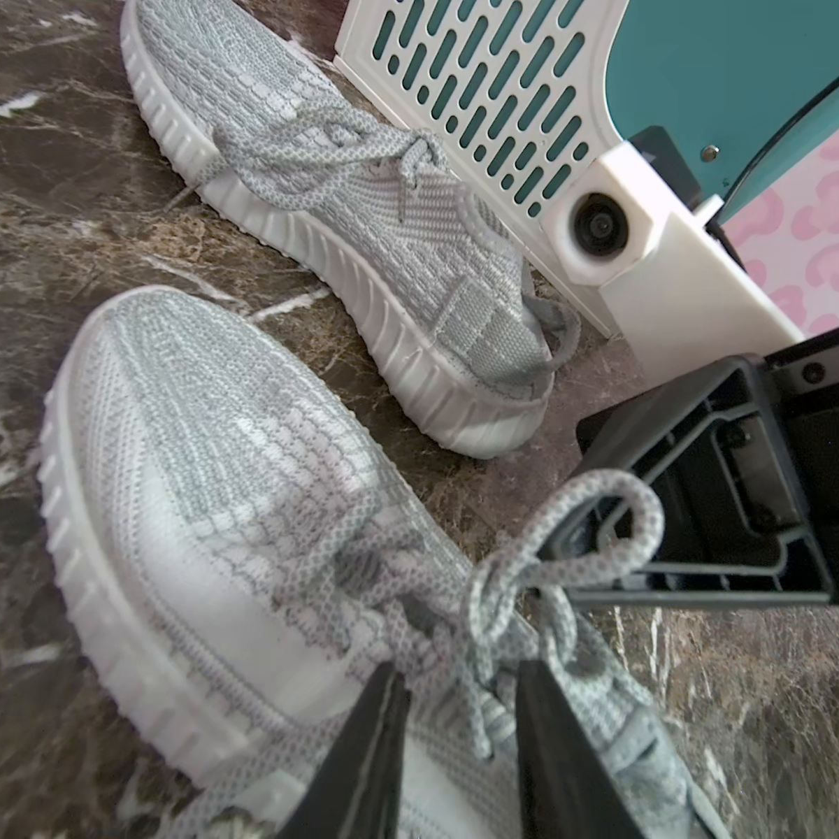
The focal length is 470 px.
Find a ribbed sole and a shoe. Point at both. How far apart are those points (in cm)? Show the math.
Ribbed sole: pixel (479, 424), depth ~ 19.6 cm
Shoe: pixel (345, 190), depth ~ 18.3 cm
Difference in the image plane ~ 10.0 cm
Depth difference = 19.6 - 18.3 = 1.3 cm
Total distance = sqrt(difference in the image plane**2 + depth difference**2) = sqrt(10.0**2 + 1.3**2) = 10.1 cm
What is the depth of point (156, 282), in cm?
17.8
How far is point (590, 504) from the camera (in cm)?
10.2
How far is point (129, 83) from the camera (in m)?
0.195
